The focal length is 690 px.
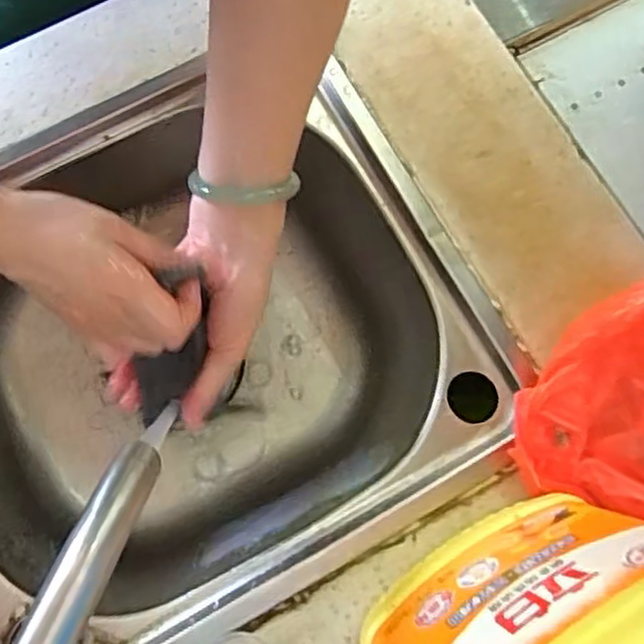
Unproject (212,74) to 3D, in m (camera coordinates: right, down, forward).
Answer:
(-0.062, -0.141, 0.372)

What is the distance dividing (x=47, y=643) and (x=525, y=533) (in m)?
0.23

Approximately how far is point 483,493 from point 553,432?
57 mm

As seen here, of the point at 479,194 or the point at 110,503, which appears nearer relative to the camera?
the point at 110,503

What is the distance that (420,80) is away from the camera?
0.48m

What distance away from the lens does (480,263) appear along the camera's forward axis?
0.47 m

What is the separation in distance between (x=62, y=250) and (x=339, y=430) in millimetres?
314

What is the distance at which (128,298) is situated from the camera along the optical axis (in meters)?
0.36

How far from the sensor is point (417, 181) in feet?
1.52

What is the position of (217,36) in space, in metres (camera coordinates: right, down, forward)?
(-0.058, -0.160, 0.364)

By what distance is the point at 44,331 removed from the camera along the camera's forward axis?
56.5 centimetres

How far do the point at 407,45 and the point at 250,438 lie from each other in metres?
0.34

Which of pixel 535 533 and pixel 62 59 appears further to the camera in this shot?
pixel 62 59

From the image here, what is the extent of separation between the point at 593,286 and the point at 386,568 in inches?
8.58

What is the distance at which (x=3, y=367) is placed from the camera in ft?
1.78

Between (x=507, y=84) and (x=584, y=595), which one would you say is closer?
(x=584, y=595)

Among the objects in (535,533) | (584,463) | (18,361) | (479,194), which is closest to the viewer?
(535,533)

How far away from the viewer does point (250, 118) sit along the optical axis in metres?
0.37

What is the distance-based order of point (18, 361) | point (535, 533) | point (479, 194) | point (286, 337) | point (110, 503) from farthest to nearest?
point (286, 337) → point (18, 361) → point (479, 194) → point (535, 533) → point (110, 503)

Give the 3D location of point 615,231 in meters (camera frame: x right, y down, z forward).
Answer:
(0.188, -0.064, 0.491)

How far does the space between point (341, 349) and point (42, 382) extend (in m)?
0.25

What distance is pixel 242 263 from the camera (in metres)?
0.41

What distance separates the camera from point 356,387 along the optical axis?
599 millimetres
